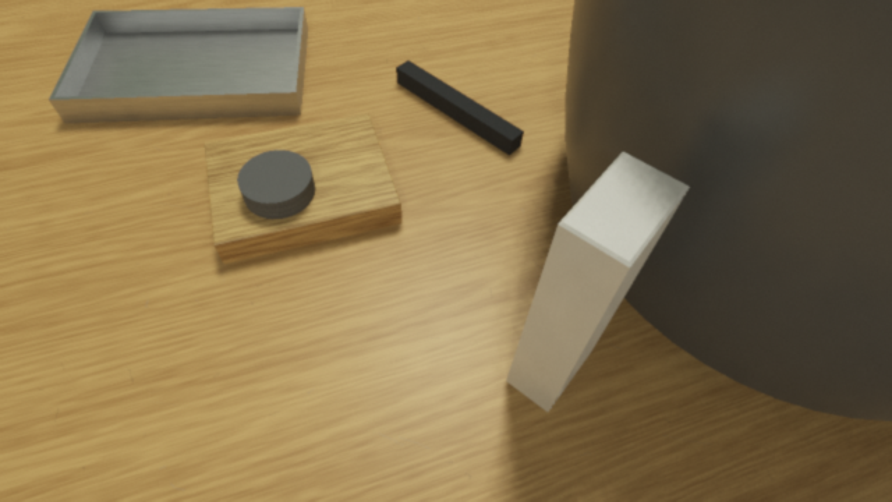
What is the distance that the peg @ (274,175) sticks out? 1.0 centimetres.
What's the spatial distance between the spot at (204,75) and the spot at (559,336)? 25.1 centimetres.
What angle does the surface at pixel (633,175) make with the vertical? 90°.
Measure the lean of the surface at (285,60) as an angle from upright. 90°.
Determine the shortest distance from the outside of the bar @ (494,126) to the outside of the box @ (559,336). 9.7 centimetres.
